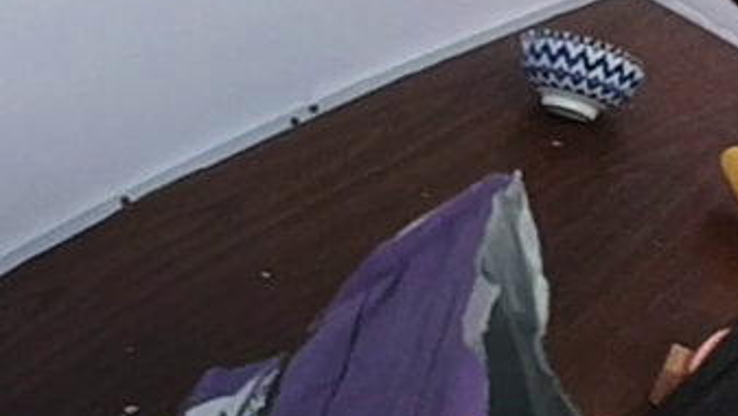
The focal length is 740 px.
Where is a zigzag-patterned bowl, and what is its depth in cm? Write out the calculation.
Pixel: (583, 77)
Edge pixels: (522, 64), (634, 92)
Apparent size = √((634 - 522)² + (92 - 64)²) = 115 px
Physical size ≈ 10.1 cm
Depth = focal length · physical size / apparent size = 740 · 10.1 / 115 = 65.0 cm
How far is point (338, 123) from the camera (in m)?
0.641
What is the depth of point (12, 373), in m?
0.447
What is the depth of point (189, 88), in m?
0.574
